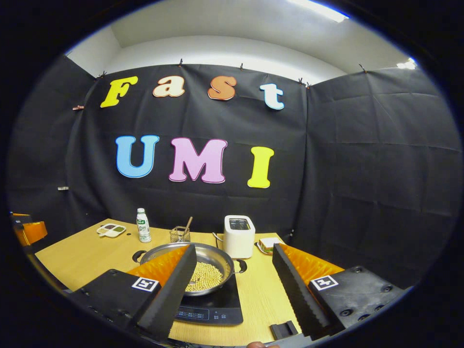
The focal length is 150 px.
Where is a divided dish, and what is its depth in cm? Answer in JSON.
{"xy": [111, 230], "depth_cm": 62.6}
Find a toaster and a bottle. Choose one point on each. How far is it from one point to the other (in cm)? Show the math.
Toaster: at (239, 236), depth ~ 57.4 cm
Bottle: at (143, 225), depth ~ 63.1 cm
Offset in the image plane ~ 46.1 cm
Depth offset = 63.1 - 57.4 = 5.7 cm
Distance = sqrt(offset in the image plane**2 + depth offset**2) = sqrt(46.1**2 + 5.7**2) = 46.5 cm
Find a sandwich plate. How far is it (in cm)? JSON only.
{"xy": [268, 244], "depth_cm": 65.1}
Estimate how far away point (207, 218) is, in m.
1.01
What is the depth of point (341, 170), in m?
0.84
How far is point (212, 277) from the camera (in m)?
0.39
